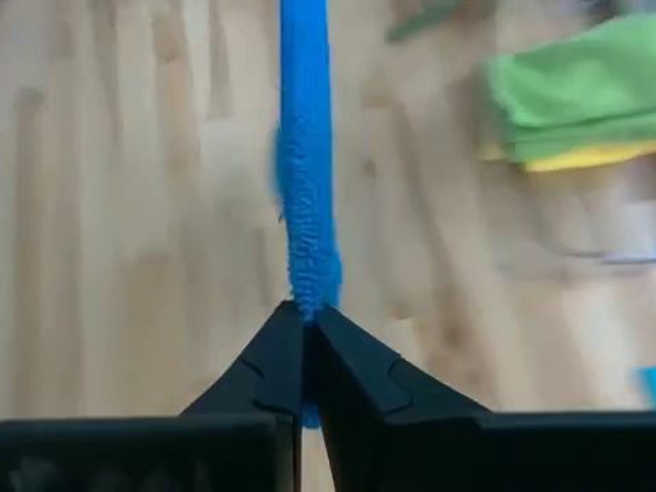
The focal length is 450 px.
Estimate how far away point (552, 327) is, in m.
0.39
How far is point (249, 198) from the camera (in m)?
0.46
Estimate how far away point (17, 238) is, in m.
0.47
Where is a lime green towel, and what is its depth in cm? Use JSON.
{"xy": [595, 89], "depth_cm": 36.7}
